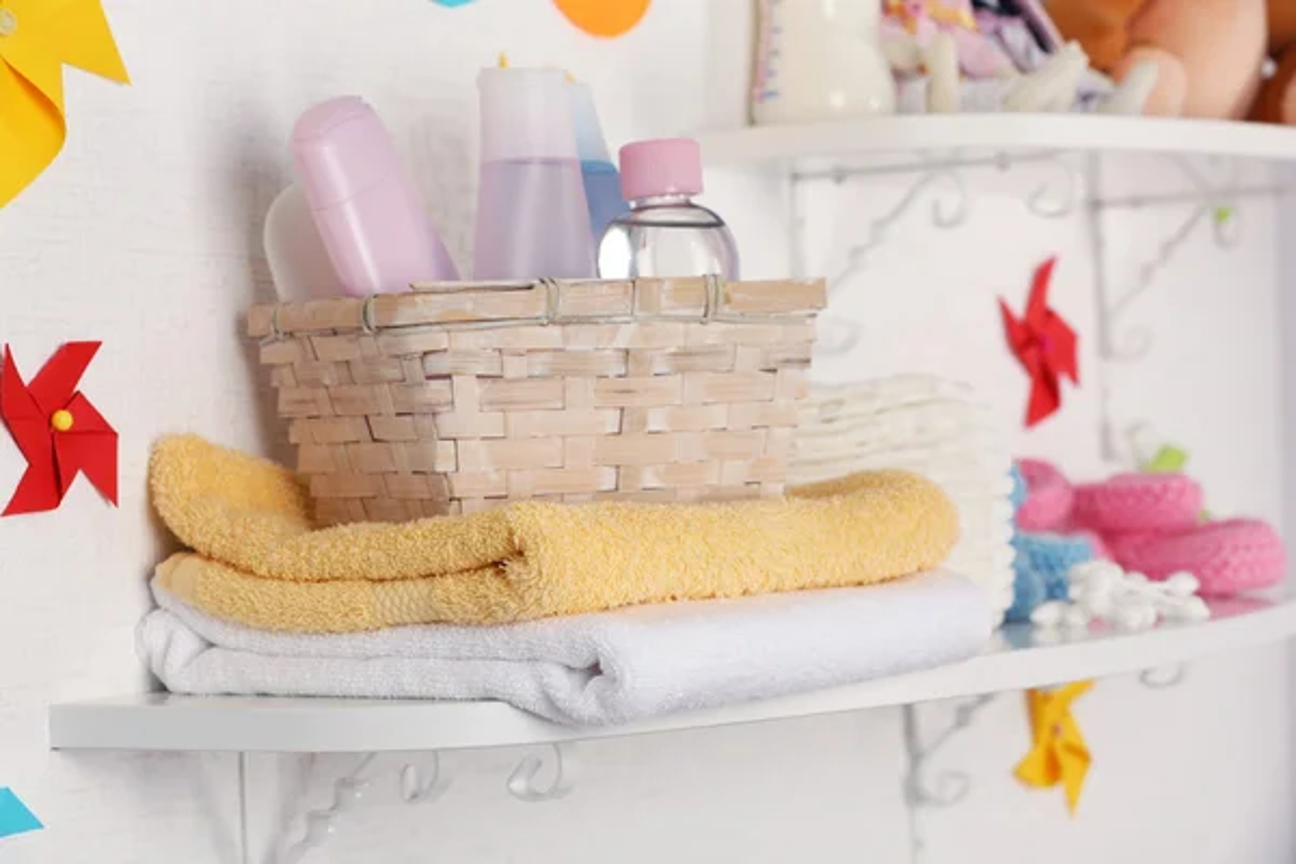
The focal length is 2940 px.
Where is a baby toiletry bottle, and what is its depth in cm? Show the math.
Location: (530, 180)
Opposite edges: (521, 70), (538, 277)
Span in the image = √((538 - 521)² + (277 - 70)²) = 208 px
True span ≈ 8.6 cm
Depth = focal length · true span / span in the image = 2940 · 8.6 / 208 = 121.6 cm
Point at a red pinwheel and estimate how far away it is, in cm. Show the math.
Location: (1042, 346)
Opposite edges: (1035, 271), (1048, 415)
Span in the image = √((1048 - 1035)² + (415 - 271)²) = 145 px
True span ≈ 8.6 cm
Depth = focal length · true span / span in the image = 2940 · 8.6 / 145 = 174.4 cm
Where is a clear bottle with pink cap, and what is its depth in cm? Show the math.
Location: (666, 219)
Opposite edges: (651, 141), (677, 275)
Span in the image = √((677 - 651)² + (275 - 141)²) = 136 px
True span ≈ 5.7 cm
Depth = focal length · true span / span in the image = 2940 · 5.7 / 136 = 123.2 cm
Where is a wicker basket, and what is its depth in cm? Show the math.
Location: (538, 392)
Opposite edges: (279, 405), (802, 379)
Span in the image = √((802 - 279)² + (405 - 379)²) = 524 px
True span ≈ 21.0 cm
Depth = focal length · true span / span in the image = 2940 · 21.0 / 524 = 117.8 cm
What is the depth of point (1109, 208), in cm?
179.5
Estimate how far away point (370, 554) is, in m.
1.135
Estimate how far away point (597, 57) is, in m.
1.450
